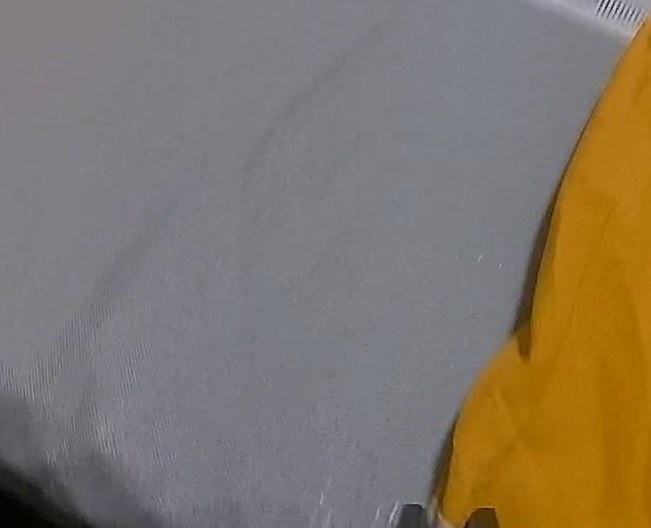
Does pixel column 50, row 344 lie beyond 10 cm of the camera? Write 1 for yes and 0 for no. 1
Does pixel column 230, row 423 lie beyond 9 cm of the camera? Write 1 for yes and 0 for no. 1
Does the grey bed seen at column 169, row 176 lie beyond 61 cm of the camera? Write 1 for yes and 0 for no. 0
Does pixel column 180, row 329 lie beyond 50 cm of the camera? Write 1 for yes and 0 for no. 0
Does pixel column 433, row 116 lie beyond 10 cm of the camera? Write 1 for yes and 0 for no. 1
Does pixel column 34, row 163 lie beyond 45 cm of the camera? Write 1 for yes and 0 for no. 0
